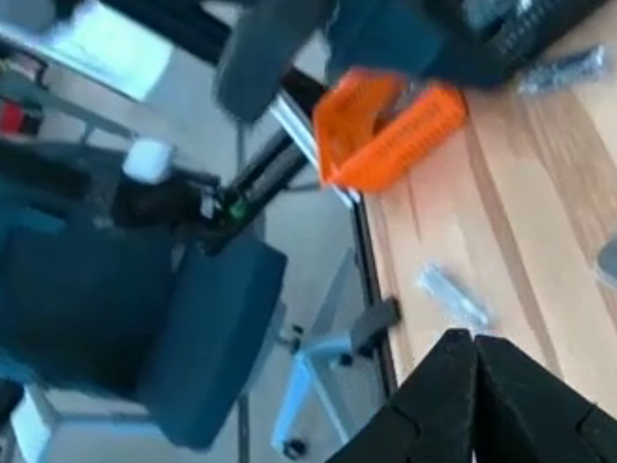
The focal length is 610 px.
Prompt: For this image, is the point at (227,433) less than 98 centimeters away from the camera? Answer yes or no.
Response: no

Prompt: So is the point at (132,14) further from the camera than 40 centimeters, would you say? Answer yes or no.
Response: yes

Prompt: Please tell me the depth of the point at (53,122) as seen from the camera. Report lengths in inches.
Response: 166.9 inches

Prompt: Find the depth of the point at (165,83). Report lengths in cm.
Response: 431.2 centimeters

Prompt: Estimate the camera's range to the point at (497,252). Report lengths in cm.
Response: 44.4 centimeters

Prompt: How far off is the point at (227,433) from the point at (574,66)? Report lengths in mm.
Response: 2090 millimeters

